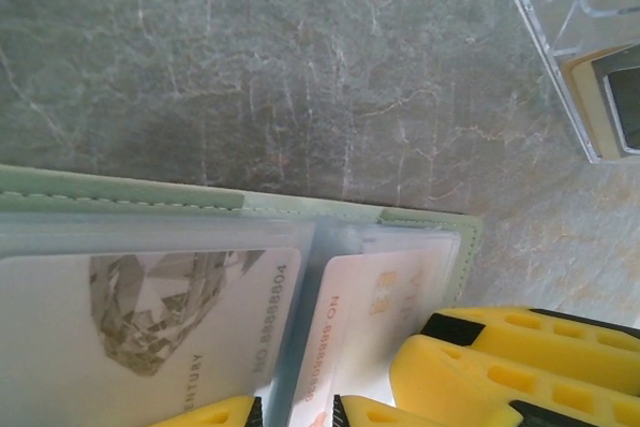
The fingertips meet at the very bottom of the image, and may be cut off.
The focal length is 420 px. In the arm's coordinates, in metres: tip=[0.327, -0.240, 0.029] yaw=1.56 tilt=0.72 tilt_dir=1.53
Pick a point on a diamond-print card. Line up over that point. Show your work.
Diamond-print card: pixel (137, 323)
Going straight down, the gripper lands at: (283, 402)
Error right in the image: about -0.027 m
Error up in the image: about 0.035 m
Image right, in the arm's axes = (cos(yaw), sin(yaw)) = (cos(1.56), sin(1.56)) = (0.011, 1.000)
Image up, in the arm's axes = (-sin(yaw), cos(yaw)) = (-1.000, 0.011)
Move = error right * image right + error up * image up = -0.027 * (0.011, 1.000) + 0.035 * (-1.000, 0.011) = (-0.035, -0.027) m
Goal = tip + move = (0.327, -0.240) + (-0.035, -0.027) = (0.292, -0.267) m
Length of the move = sqrt((-0.035)^2 + (-0.027)^2) = 0.044 m
Lined up before the move (within 0.02 m)? 0.044 >= 0.02, so no
